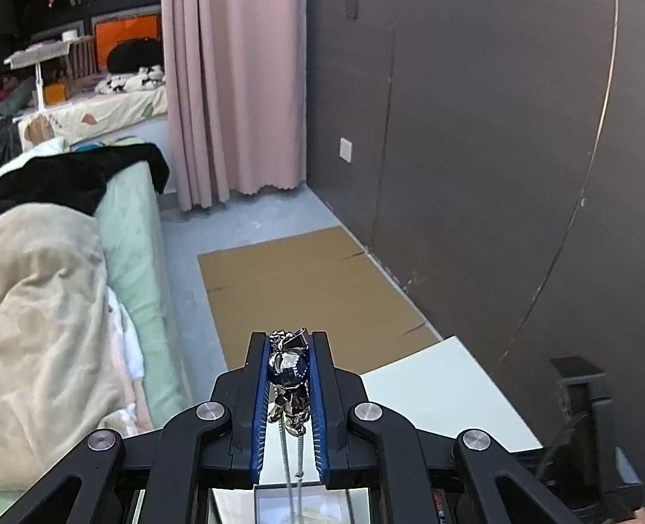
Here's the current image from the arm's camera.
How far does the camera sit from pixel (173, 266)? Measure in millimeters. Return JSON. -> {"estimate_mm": 1401}
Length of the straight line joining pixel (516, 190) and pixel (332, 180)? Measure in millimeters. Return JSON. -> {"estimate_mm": 1057}
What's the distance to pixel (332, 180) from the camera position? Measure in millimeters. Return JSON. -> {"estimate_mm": 1707}
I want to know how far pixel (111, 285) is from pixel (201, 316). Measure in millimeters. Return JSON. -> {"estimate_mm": 565}
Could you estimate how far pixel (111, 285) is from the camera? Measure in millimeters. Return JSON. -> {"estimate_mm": 651}
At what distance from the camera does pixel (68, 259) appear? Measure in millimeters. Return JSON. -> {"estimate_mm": 548}
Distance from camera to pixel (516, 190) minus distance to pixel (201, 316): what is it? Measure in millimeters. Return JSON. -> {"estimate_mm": -429}
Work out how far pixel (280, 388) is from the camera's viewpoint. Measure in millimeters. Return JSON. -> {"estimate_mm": 107}
